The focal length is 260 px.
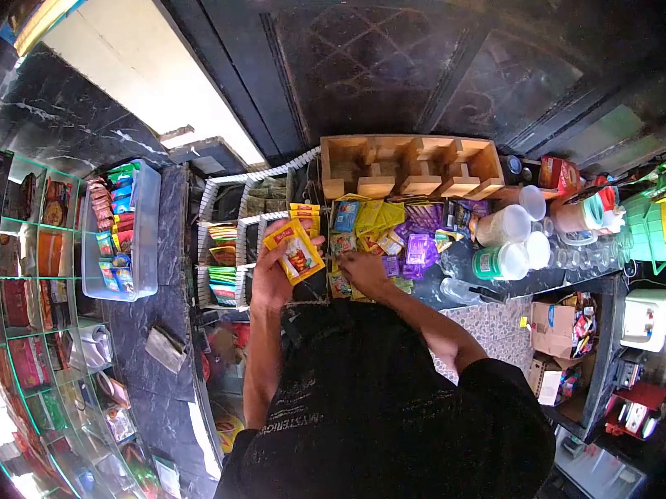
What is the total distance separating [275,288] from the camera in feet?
1.430

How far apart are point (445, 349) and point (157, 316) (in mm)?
639

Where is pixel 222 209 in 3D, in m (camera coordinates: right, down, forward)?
(-0.320, -0.118, 0.689)

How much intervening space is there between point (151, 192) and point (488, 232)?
2.863 ft

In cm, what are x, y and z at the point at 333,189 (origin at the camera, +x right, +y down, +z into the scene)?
(0.1, -13.4, 55.9)

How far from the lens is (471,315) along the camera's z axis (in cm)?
136.1

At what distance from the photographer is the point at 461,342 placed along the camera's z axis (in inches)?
16.17

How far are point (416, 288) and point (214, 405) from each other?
997 millimetres

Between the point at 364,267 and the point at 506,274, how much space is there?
1.164ft

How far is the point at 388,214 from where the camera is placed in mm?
614

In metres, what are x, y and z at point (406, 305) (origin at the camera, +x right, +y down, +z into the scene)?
(0.149, 0.113, 0.490)

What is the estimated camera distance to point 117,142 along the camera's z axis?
1.240 ft

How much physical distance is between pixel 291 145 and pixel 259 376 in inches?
20.74

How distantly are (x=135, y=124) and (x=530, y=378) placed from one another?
2444 mm

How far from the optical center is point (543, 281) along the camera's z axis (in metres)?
0.653

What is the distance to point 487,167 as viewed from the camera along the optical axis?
56.4 cm

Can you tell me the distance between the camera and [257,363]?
40.8 centimetres

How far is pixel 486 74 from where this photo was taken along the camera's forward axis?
441 millimetres
